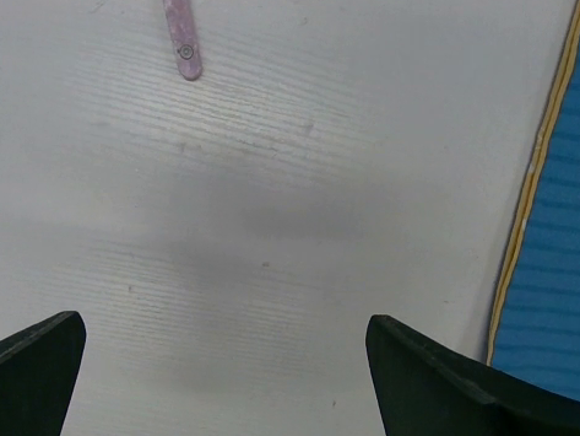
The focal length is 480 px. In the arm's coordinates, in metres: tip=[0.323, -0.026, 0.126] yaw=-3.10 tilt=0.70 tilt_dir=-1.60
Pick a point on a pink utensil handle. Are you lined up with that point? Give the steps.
Pink utensil handle: at (183, 19)
Going straight down, the gripper lands at: (221, 263)
Gap right in the image ≈ -0.018 m
Gap up in the image ≈ 0.120 m
Image right, in the arm's axes = (cos(yaw), sin(yaw)) = (cos(-3.10), sin(-3.10)) = (-0.999, -0.042)
Image up, in the arm's axes = (-sin(yaw), cos(yaw)) = (0.042, -0.999)
Move = gap right · image right + gap up · image up = -0.018 · (-0.999, -0.042) + 0.120 · (0.042, -0.999) = (0.023, -0.119) m
New position = tip + move = (0.323, -0.026) + (0.023, -0.119) = (0.346, -0.145) m
Length of the move = √(0.023² + (-0.119)²) = 0.121 m
Lined up (within 0.02 m)? 0.121 ≥ 0.02, so no
